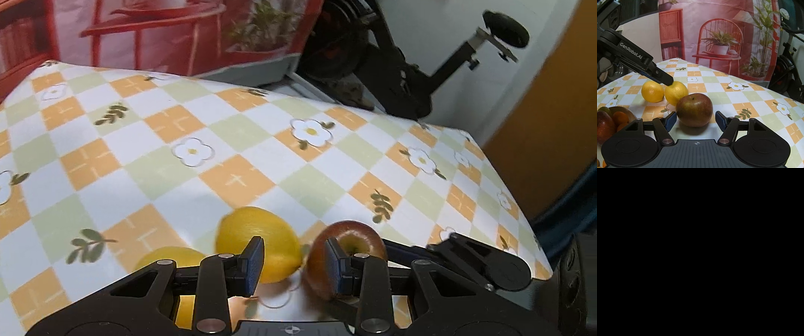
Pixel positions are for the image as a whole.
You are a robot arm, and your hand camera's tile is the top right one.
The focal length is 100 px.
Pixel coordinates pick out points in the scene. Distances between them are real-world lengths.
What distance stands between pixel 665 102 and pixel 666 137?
0.19 meters

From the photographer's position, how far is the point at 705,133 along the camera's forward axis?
163 millimetres

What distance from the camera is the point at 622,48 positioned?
0.253 ft

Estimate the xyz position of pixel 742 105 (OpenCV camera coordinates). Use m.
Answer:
(0.117, 0.037, 0.225)

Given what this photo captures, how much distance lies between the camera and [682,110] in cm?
14.8

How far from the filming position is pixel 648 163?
0.04 metres

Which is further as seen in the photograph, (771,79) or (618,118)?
(771,79)

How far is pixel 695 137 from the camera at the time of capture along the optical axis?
0.16 m

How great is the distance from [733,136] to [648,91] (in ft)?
0.68

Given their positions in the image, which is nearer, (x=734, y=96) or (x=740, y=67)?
(x=734, y=96)

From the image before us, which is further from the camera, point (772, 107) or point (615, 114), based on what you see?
point (772, 107)

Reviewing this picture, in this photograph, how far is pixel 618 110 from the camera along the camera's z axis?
0.556 ft

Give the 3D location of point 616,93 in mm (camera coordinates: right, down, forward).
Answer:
(-297, 10, 270)

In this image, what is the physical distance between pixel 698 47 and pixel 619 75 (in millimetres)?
1006

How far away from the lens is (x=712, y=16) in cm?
61.6

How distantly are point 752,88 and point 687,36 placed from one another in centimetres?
66.3

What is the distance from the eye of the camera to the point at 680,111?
150 mm
